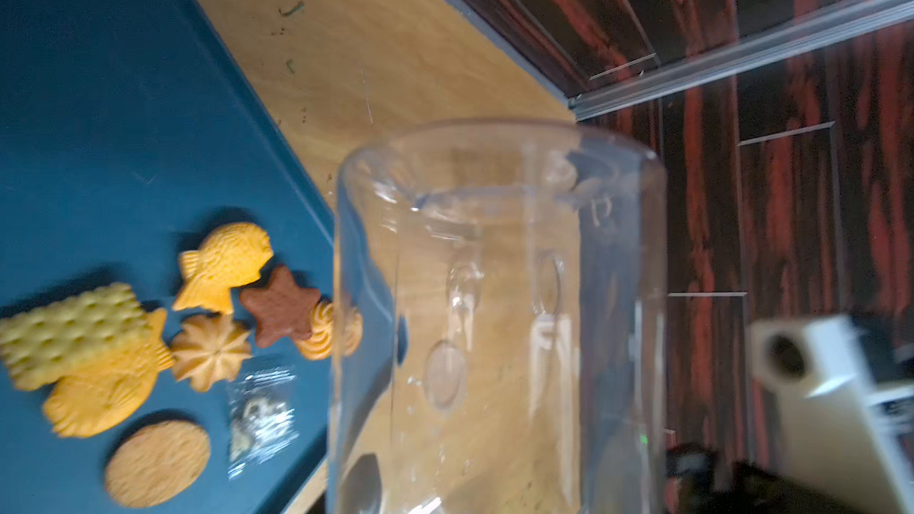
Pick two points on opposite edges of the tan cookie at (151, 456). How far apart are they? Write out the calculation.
Physical size ≈ 4.1 cm
Edges: (134, 434), (180, 492)
Apparent size = √((180 − 134)² + (492 − 434)²) = 74 px
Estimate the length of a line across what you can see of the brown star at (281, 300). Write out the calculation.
Physical size ≈ 4.6 cm
Edges: (272, 274), (295, 340)
Apparent size = √((295 − 272)² + (340 − 274)²) = 70 px
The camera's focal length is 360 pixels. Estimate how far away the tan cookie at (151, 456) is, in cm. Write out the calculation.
Depth = focal length × physical size ÷ apparent size = 360 × 4.1 ÷ 74 = 19.9 cm
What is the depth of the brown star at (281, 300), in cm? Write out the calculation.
Depth = focal length × physical size ÷ apparent size = 360 × 4.6 ÷ 70 = 23.7 cm
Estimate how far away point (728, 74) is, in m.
0.586
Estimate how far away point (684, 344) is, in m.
0.613
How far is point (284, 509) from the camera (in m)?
0.249
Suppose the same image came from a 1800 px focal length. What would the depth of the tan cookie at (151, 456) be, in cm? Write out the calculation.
Depth = focal length × physical size ÷ apparent size = 1800 × 4.1 ÷ 74 = 99.7 cm
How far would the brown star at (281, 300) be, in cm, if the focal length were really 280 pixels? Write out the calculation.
Depth = focal length × physical size ÷ apparent size = 280 × 4.6 ÷ 70 = 18.4 cm
